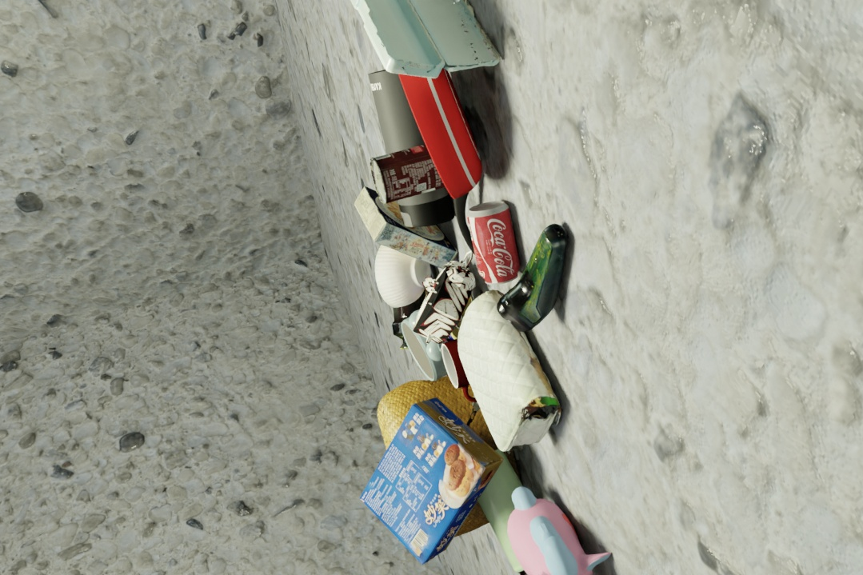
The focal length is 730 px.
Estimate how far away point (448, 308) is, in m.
1.220
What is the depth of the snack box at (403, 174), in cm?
105.8
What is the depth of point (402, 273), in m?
1.225
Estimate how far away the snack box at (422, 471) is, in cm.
116.1
